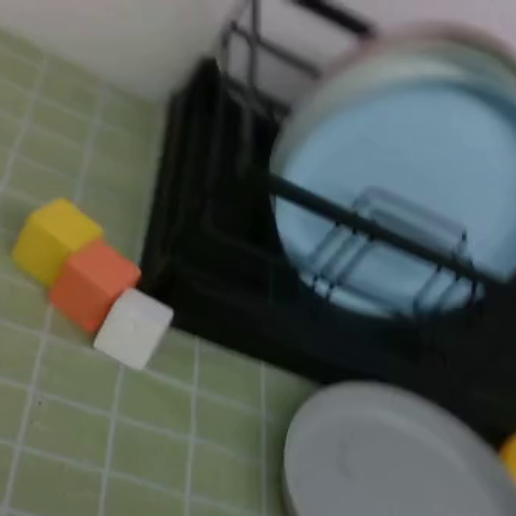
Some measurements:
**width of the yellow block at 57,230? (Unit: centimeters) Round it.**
Maybe 3 centimeters.

